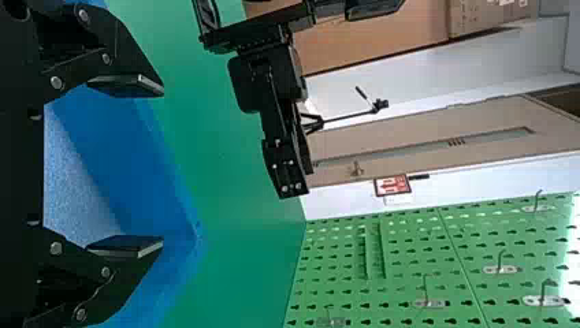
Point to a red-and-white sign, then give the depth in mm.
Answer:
(393,185), 1534 mm

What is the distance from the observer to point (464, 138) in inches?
71.40

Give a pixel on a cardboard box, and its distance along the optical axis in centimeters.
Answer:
(482,18), 242.7 centimeters

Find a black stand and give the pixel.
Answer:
(315,122)

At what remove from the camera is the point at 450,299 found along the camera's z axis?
743 mm

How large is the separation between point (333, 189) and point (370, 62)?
1589 mm

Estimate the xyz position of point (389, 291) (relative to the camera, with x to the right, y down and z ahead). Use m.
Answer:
(0.271, 0.347, 0.815)

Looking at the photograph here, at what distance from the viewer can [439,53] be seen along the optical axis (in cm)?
257.9

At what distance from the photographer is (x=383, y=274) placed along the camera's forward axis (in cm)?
87.3

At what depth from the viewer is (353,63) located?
274.6cm

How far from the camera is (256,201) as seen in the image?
79.9 centimetres

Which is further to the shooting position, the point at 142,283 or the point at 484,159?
the point at 484,159

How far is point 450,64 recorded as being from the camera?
102.35 inches

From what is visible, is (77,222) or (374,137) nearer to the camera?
(77,222)

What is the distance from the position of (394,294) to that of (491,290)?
23.6 centimetres

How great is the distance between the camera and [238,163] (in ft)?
2.446

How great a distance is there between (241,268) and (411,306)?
1.487ft

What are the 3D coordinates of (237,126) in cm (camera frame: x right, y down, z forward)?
(-14.2, -10.7, 78.0)

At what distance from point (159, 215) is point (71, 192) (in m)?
0.089

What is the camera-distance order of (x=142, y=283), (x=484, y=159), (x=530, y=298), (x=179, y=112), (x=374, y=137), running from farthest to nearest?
1. (x=374, y=137)
2. (x=484, y=159)
3. (x=530, y=298)
4. (x=179, y=112)
5. (x=142, y=283)
